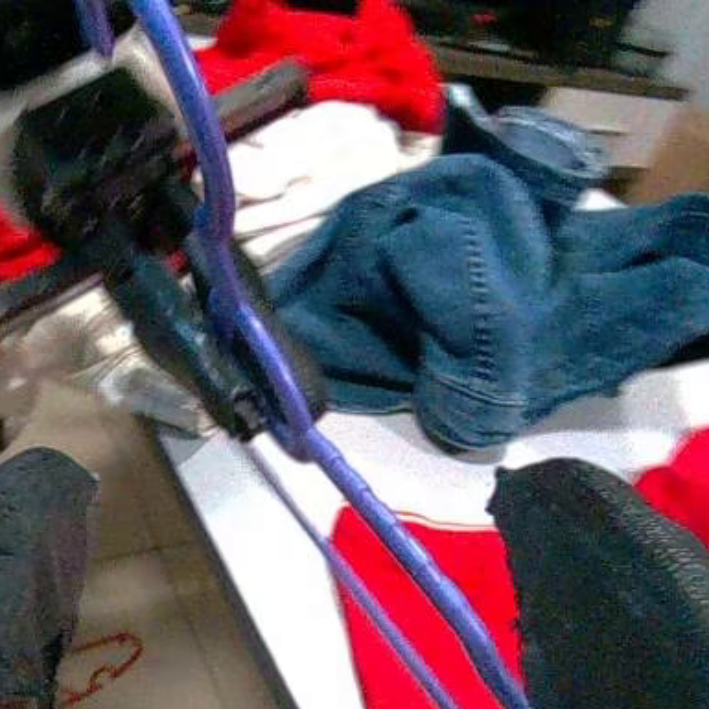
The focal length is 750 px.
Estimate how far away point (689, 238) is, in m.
0.478
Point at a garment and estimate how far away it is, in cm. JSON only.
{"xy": [365, 56], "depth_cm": 58.4}
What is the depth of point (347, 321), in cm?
47.0
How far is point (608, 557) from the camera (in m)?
0.073
